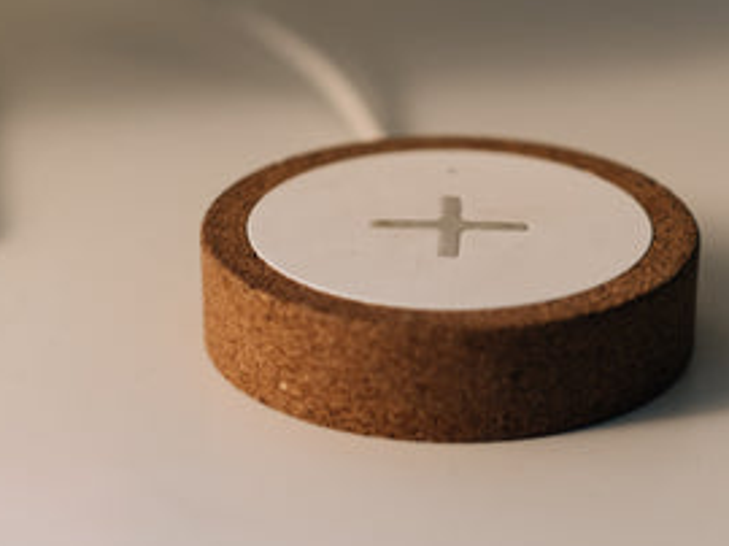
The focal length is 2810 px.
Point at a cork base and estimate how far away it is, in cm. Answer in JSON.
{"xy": [452, 344], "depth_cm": 52.8}
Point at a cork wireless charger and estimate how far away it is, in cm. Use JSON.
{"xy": [452, 285], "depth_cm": 54.2}
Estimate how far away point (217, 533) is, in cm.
51.7
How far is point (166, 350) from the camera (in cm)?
57.9
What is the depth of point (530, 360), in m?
0.53
